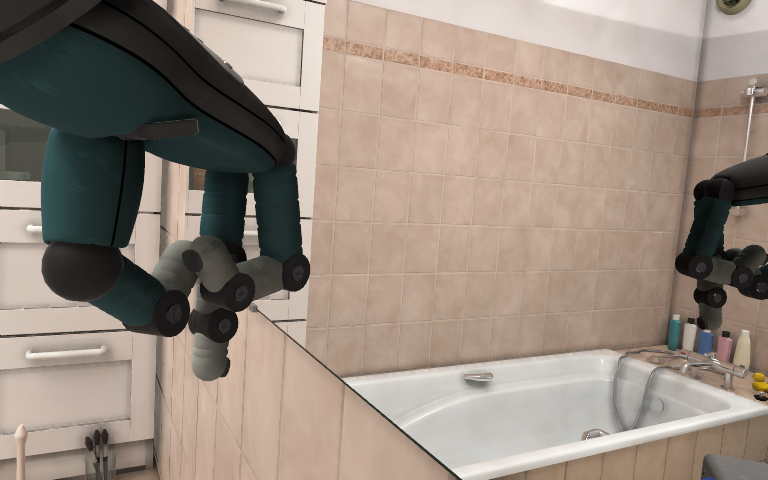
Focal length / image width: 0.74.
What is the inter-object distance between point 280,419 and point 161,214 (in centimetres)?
103.0

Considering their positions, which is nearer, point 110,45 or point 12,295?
point 110,45

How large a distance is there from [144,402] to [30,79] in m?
1.47

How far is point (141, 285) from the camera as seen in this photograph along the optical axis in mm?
158

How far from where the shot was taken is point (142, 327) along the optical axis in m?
0.17

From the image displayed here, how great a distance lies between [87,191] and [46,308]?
1350 mm

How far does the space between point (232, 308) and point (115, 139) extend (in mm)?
60

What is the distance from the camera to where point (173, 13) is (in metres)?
1.33

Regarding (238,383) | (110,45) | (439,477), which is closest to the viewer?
(110,45)

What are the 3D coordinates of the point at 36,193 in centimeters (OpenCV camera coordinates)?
(-76.4, -10.2, 125.3)

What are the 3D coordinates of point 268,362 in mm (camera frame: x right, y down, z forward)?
(-128, 136, 633)

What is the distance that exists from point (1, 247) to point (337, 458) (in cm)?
112.4

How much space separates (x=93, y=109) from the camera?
0.12m

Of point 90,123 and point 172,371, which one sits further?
point 172,371

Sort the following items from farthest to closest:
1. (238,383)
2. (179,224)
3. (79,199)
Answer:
(179,224) > (238,383) > (79,199)

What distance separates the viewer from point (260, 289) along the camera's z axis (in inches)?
7.28

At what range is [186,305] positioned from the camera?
174mm

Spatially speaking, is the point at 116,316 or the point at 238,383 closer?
the point at 116,316

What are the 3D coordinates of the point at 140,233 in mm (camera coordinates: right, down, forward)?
(-582, -16, 1362)

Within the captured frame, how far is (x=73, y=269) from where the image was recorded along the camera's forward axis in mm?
140

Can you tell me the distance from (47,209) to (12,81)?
4.2 cm

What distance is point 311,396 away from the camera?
516 mm

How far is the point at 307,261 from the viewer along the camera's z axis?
0.20 meters
